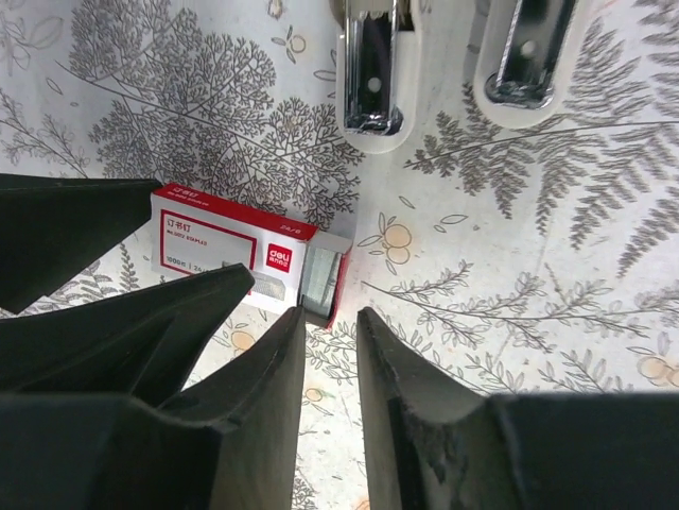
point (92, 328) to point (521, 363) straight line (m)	0.15
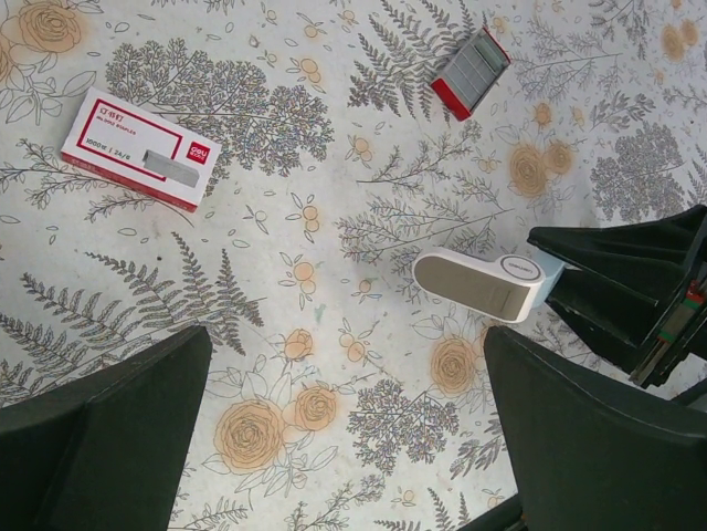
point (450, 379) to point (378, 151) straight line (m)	0.17
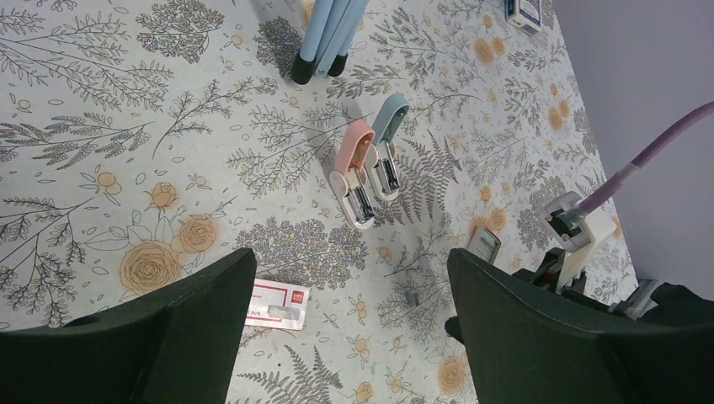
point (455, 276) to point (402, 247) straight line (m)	0.25
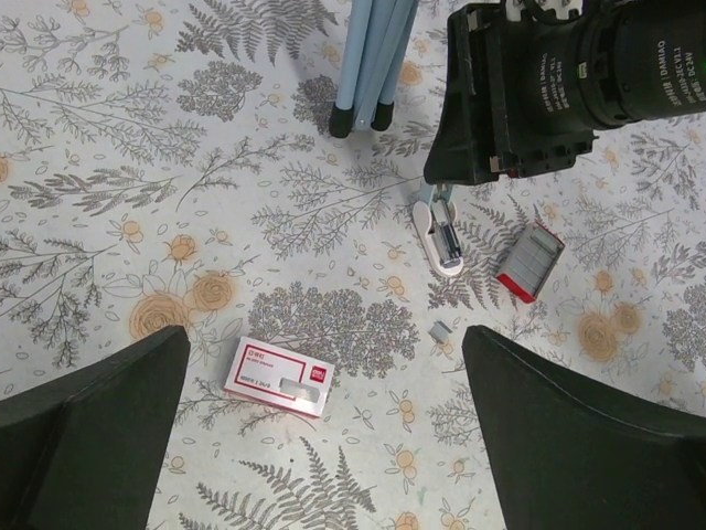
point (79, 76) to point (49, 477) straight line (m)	0.38
